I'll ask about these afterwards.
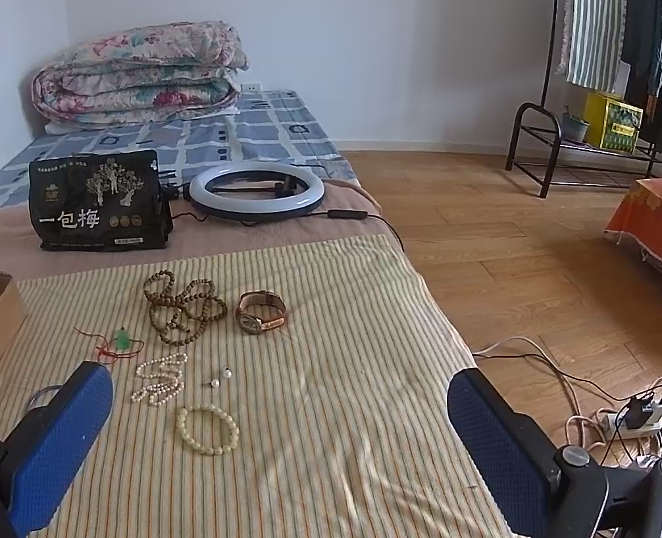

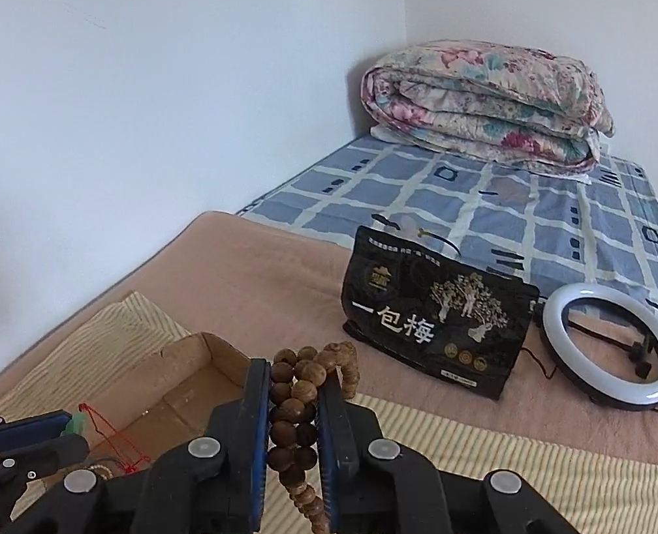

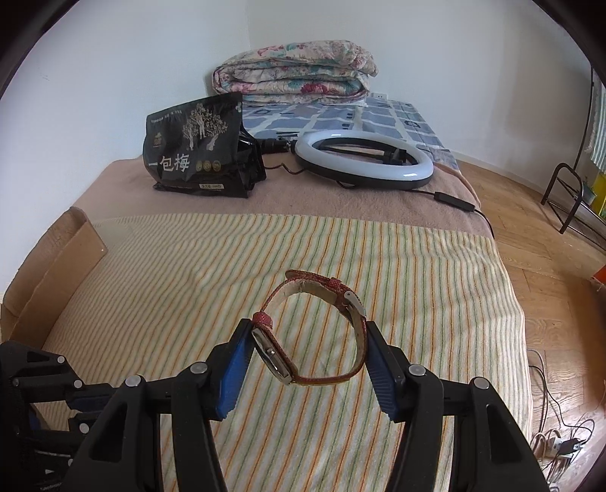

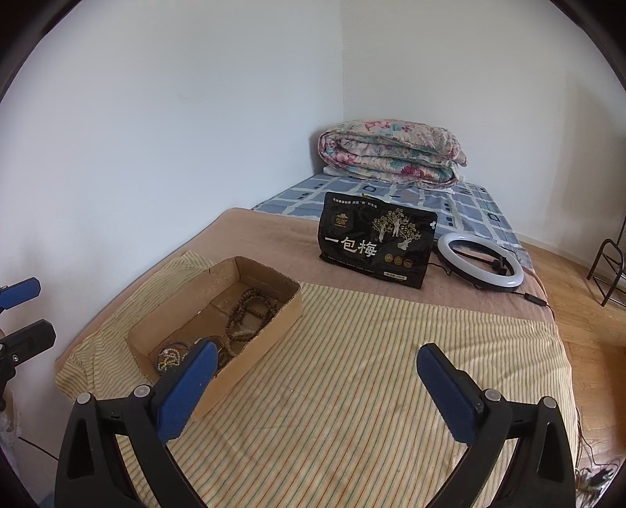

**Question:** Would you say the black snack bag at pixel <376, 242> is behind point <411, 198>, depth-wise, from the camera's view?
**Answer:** no

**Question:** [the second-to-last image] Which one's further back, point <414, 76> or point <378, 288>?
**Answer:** point <414, 76>

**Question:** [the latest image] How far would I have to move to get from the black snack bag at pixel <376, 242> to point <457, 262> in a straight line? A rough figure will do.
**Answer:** 8 inches

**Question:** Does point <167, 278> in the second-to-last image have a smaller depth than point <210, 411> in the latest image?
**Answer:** yes

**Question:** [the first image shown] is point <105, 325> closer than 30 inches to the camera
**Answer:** yes

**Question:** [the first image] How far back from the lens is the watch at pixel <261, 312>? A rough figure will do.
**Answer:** 19 inches

